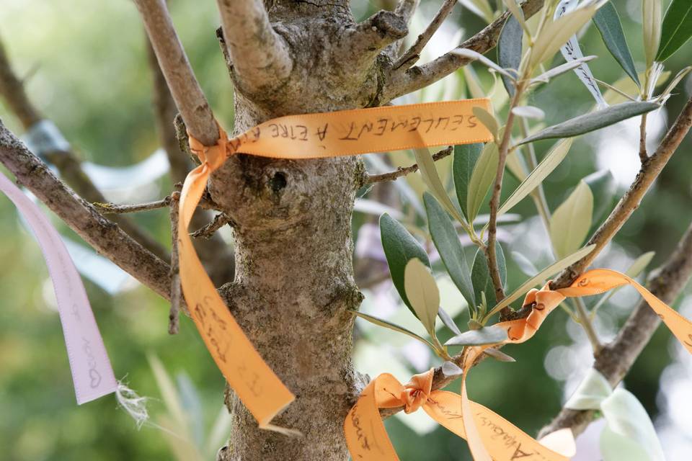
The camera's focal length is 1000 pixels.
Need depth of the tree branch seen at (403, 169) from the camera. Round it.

about 23 inches

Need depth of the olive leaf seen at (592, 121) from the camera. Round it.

about 20 inches

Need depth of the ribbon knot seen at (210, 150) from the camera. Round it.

about 20 inches

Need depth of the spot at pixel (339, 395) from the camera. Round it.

about 23 inches

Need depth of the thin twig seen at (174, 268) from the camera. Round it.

about 20 inches

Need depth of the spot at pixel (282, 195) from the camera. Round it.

about 21 inches

